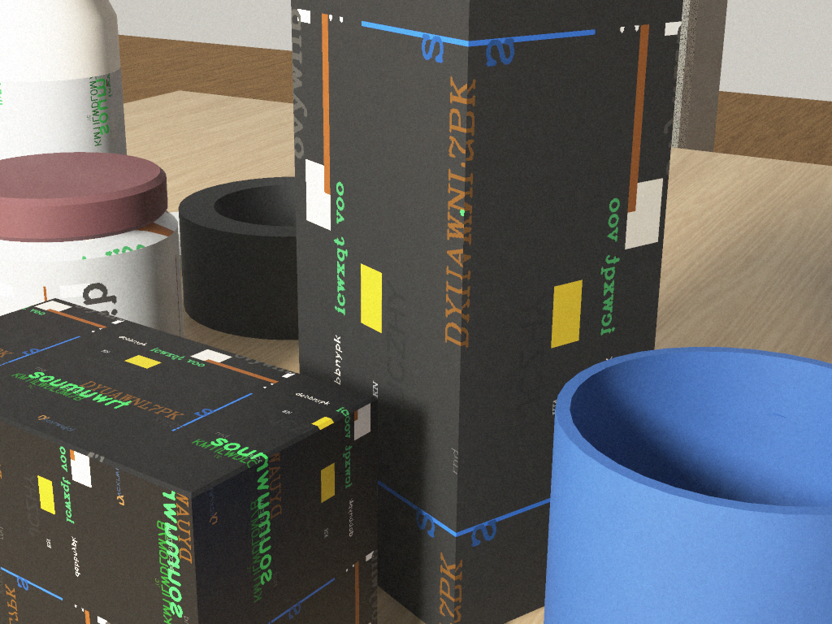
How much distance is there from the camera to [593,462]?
238 mm

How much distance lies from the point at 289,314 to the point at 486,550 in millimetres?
235

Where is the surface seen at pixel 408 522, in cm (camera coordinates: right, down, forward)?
(-0.2, 5.8, 34.6)

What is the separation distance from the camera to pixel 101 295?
0.419 metres

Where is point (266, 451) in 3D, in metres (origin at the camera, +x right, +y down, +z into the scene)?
(-0.033, 0.031, 0.277)

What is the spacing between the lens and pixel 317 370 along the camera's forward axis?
14.60 inches

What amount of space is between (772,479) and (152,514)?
0.477 ft

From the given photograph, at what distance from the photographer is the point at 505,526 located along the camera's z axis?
1.109ft

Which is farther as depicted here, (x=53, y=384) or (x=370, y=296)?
(x=370, y=296)

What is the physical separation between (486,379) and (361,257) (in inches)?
1.99

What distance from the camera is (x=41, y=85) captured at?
47.4cm

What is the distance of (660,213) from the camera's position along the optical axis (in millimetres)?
339

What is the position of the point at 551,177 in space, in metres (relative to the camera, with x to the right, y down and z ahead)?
(0.034, -0.034, 0.311)

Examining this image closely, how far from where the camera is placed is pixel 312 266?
361 mm

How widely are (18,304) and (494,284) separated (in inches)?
7.29

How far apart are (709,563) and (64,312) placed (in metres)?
0.210

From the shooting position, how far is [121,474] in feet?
0.885

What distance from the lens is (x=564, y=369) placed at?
1.096 ft

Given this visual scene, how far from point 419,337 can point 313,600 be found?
0.235ft

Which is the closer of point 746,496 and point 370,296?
point 746,496
